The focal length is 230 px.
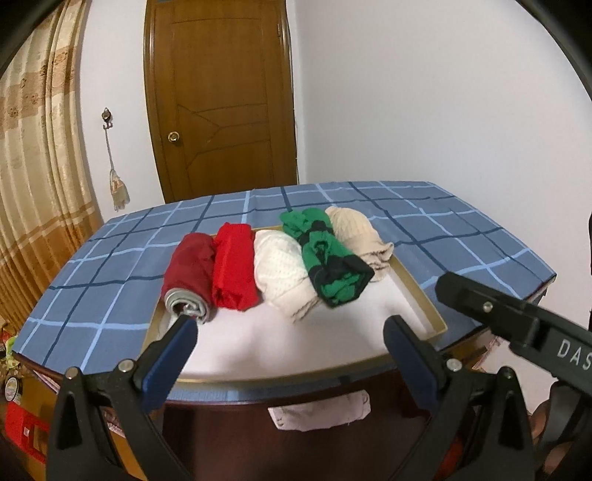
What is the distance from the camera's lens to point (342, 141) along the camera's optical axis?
1.098 m

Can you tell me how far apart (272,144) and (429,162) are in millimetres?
1002

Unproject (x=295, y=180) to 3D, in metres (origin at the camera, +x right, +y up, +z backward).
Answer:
(0.043, 0.523, -1.564)

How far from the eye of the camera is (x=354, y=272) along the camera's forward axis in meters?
0.232

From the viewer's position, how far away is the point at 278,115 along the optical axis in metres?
1.272

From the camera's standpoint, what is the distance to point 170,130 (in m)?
1.010

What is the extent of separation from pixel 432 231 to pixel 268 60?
1395 millimetres

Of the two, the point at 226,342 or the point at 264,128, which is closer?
the point at 226,342

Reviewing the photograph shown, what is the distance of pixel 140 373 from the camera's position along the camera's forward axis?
0.059 metres

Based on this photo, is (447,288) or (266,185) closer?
(447,288)

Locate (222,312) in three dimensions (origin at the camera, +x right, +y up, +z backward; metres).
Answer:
(-0.081, -0.072, -0.261)

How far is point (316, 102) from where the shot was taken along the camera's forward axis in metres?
1.151

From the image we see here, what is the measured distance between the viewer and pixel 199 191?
1.280m

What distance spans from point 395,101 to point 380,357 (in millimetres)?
940

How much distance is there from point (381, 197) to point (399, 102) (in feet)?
1.649

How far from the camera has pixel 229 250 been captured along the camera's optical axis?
0.942 feet

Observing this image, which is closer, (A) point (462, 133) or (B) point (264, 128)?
(A) point (462, 133)

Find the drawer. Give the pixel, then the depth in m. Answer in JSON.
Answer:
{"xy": [418, 292], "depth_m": 0.233}
